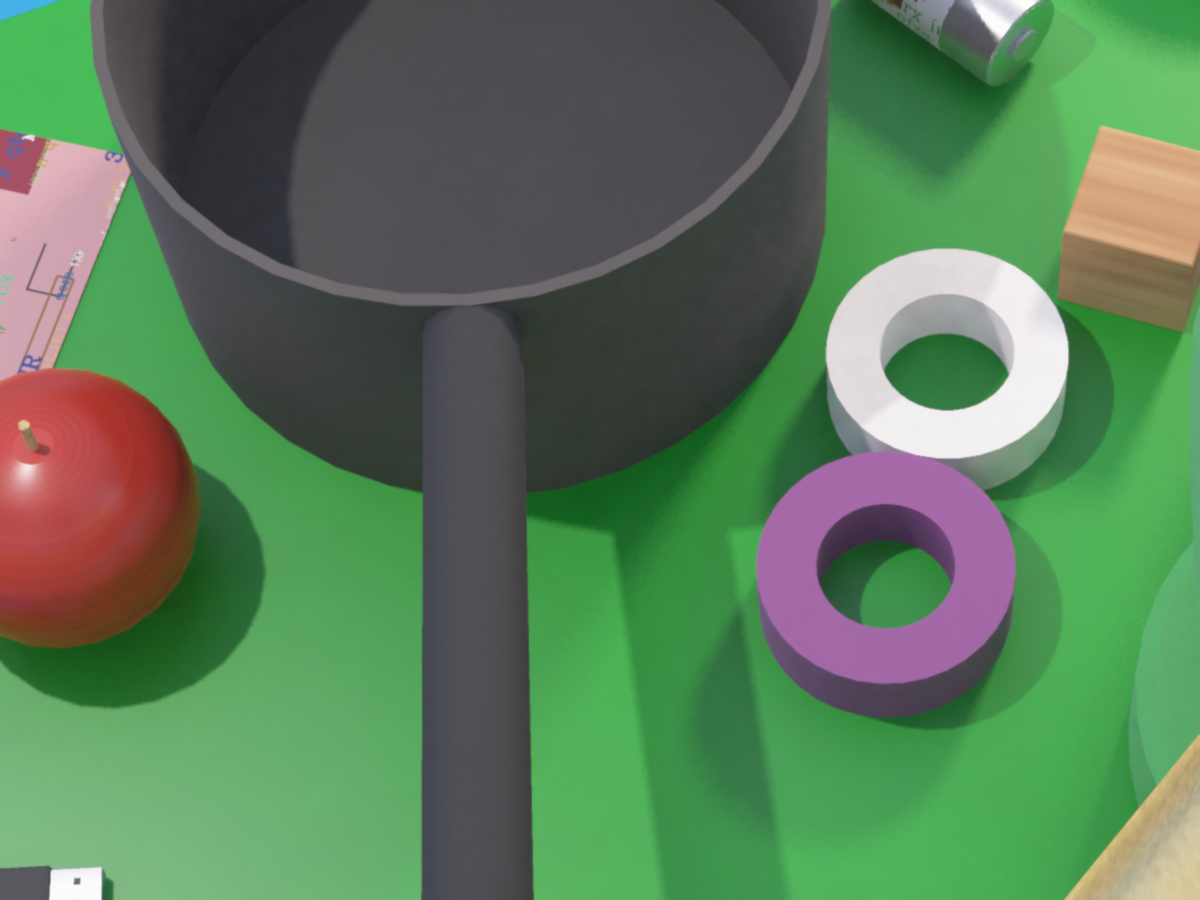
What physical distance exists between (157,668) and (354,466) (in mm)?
68

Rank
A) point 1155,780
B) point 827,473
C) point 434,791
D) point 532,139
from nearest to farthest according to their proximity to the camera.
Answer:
1. point 434,791
2. point 1155,780
3. point 827,473
4. point 532,139

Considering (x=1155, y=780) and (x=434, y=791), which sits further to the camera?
(x=1155, y=780)

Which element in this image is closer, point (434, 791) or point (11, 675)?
point (434, 791)

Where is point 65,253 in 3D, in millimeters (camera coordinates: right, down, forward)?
(-134, -49, 924)

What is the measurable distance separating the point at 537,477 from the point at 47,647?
0.403 ft

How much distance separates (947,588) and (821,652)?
1.70 inches

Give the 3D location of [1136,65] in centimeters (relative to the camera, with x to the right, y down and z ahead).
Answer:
(13.5, -9.7, 93.0)

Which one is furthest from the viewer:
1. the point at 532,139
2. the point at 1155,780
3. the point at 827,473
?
the point at 532,139

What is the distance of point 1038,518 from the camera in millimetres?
871

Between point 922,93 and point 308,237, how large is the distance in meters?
0.16

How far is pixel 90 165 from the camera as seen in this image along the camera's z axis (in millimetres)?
936

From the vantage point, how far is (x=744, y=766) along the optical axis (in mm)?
847

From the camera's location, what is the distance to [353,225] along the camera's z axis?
918 millimetres

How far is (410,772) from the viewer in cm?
85.1

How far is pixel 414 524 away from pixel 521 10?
147 millimetres

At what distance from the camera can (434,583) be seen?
0.76 m

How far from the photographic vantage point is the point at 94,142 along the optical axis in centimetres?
94.0

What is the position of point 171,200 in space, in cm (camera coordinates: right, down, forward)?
(-9.5, -5.5, 81.7)

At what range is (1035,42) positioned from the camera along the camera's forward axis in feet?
3.04

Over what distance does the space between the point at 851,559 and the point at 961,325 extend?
6.7 cm

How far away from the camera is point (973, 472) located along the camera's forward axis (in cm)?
86.7
